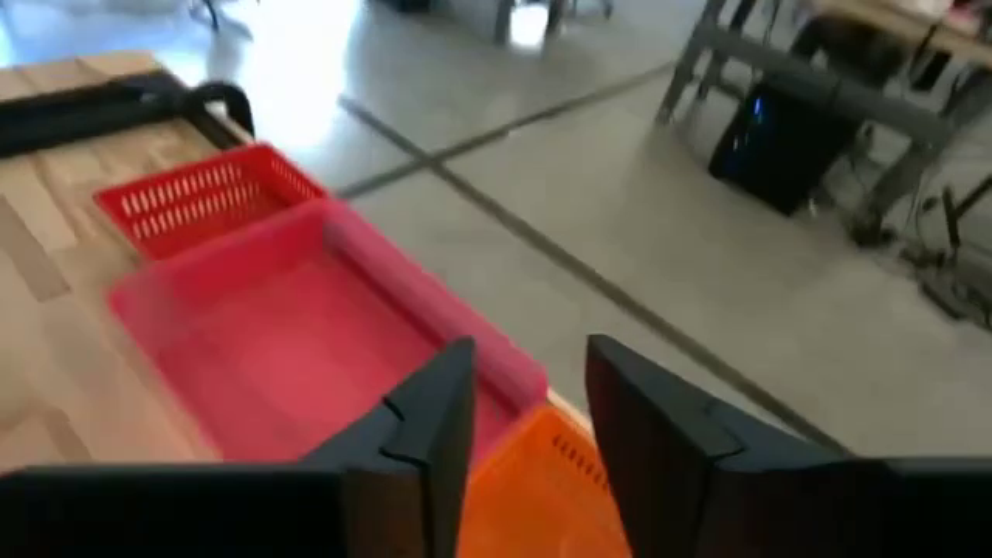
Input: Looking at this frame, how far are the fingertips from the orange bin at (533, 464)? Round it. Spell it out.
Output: Twenty-eight centimetres
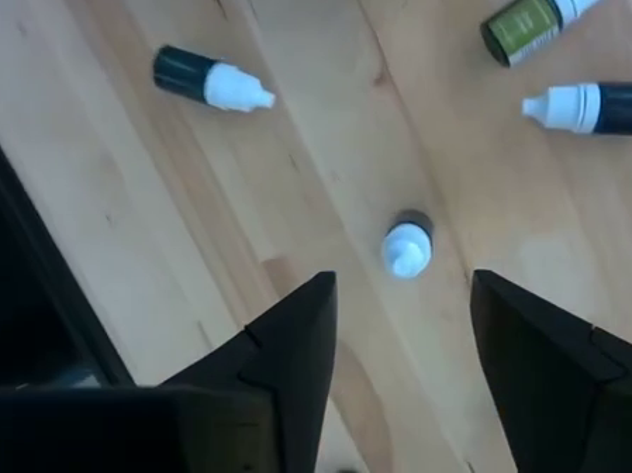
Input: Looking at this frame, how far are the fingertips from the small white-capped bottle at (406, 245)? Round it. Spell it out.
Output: Five centimetres
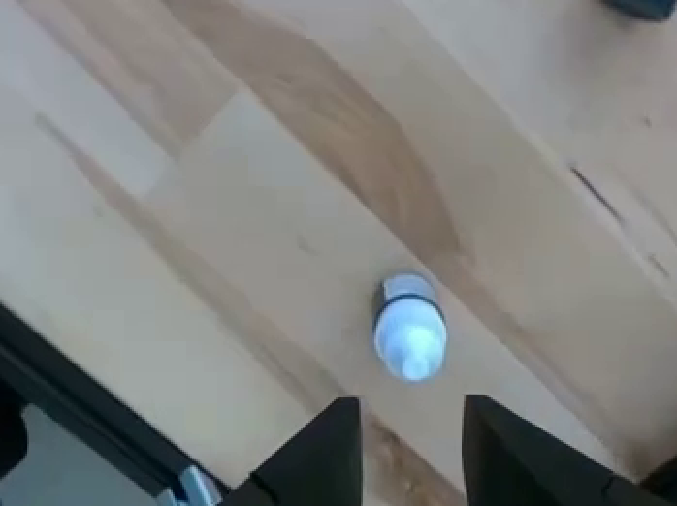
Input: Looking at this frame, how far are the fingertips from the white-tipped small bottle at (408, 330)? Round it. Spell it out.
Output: Five centimetres
